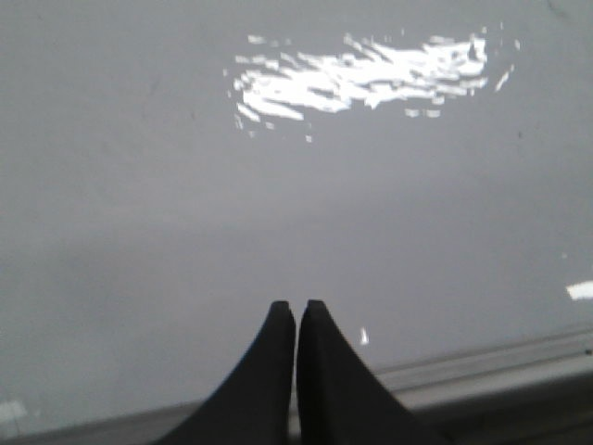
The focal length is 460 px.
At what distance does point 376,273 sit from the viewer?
6.94 inches

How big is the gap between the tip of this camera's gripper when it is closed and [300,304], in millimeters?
55

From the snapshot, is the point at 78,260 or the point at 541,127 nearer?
the point at 78,260

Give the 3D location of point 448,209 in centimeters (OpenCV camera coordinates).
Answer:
(6.1, 0.2, 18.5)

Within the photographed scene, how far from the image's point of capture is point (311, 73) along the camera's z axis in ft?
0.635

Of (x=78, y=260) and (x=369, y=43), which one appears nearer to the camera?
(x=78, y=260)

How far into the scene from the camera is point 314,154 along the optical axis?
0.185m

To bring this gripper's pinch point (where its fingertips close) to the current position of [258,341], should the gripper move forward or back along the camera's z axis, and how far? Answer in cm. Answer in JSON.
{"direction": "back", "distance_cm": 2.6}

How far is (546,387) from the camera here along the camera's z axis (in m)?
0.164

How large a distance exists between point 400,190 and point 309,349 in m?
0.108

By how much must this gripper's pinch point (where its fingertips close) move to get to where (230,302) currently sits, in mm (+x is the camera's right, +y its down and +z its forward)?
(-24, 3, 51)

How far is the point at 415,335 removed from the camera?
17.2cm

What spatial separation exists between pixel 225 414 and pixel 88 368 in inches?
4.49

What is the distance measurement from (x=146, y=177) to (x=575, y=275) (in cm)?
17.3

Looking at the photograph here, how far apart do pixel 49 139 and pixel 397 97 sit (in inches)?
5.49

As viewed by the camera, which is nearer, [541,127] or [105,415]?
[105,415]

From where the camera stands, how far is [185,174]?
0.177 metres

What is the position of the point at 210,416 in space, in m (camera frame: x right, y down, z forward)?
(-0.012, 0.030, 0.066)

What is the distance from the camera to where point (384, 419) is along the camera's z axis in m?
0.068

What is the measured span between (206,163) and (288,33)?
0.067m

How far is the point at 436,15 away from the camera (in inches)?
8.08

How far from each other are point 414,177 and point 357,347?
7.1cm

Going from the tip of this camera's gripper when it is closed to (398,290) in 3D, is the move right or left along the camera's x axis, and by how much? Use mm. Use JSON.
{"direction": "right", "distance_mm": 39}

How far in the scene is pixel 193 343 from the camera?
163mm

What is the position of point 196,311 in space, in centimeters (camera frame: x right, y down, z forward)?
(-3.6, 3.9, 16.6)
